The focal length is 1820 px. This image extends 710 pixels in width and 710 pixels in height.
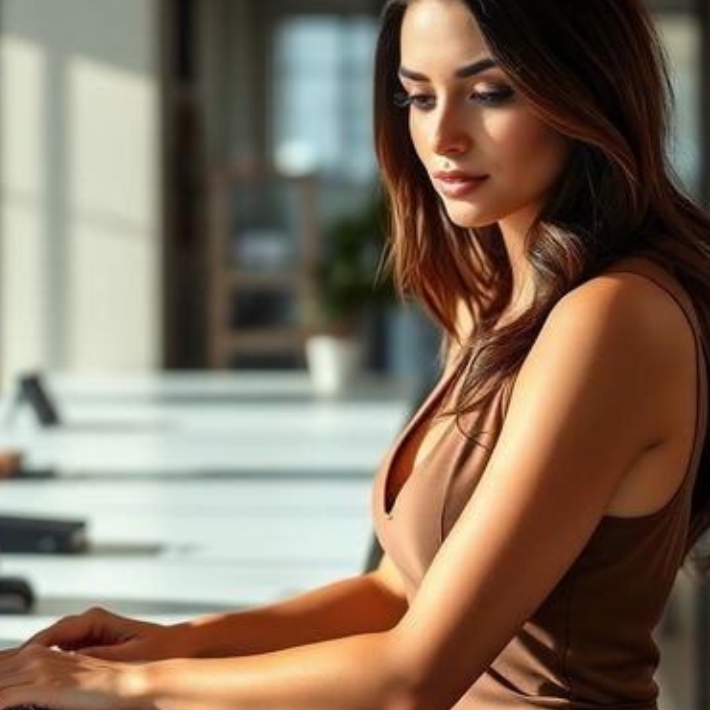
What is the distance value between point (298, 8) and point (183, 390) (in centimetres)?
313

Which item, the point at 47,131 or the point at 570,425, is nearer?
the point at 570,425

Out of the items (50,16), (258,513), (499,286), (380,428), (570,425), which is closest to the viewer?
(570,425)

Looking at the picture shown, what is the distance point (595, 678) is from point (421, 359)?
627cm

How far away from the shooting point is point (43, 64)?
729 cm

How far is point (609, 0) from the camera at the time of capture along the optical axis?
5.08 ft

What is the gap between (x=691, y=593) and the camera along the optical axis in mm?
5861

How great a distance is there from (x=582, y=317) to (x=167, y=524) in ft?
5.15

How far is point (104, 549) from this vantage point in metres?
2.71

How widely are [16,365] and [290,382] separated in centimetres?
215

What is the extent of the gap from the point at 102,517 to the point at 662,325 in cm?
167

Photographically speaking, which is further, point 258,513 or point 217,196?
point 217,196

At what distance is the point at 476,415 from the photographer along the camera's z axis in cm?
160

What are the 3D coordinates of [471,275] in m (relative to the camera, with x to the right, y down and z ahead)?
(0.12, -0.08, 1.91)

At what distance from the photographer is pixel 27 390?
4.32 m

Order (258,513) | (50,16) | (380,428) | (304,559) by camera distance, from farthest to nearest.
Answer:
1. (50,16)
2. (380,428)
3. (258,513)
4. (304,559)

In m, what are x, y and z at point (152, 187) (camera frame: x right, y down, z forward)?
(-0.82, -0.68, 7.36)

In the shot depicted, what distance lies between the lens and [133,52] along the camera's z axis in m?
7.30

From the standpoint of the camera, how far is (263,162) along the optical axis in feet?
26.5

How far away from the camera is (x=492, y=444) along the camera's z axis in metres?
1.57

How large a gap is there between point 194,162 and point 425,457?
6.41m

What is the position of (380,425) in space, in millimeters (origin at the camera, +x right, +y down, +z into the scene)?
(63, 172, 4470)

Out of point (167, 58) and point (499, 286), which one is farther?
point (167, 58)
